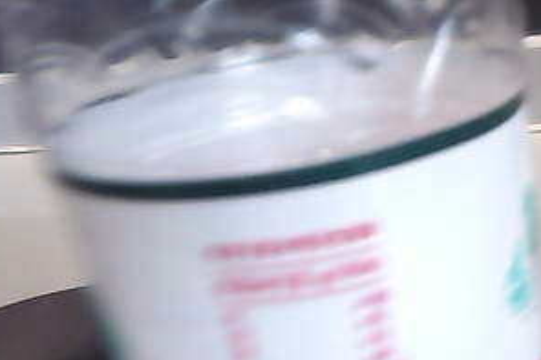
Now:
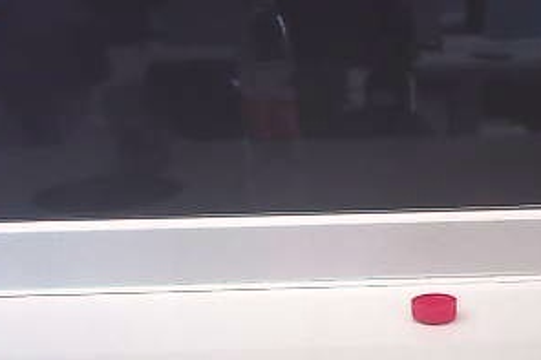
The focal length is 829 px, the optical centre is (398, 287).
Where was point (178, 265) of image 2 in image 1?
out of view
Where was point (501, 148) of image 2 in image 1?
out of view
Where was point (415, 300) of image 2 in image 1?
out of view
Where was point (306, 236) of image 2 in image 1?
out of view
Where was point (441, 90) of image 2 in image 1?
out of view
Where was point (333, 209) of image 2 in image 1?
out of view
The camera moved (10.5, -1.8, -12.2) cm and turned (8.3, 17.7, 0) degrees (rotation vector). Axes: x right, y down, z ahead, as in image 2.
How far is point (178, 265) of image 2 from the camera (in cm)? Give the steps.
Same point in image 1: out of view, so can't triangulate
Depth by eye ≈ 64.1 cm
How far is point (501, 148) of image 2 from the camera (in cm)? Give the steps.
Same point in image 1: out of view, so can't triangulate
Depth by eye ≈ 62.8 cm
